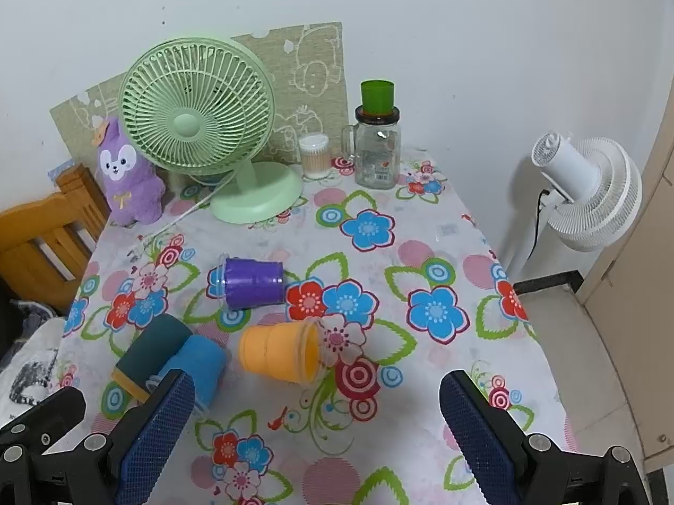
approx. length of the orange cup at pixel 282,350	9cm
the purple cup at pixel 252,283_width	7cm
the orange cup at pixel 282,350 width	6cm
camera depth of the green desk fan at pixel 196,101	33cm
the purple cup at pixel 252,283 observed depth	39cm
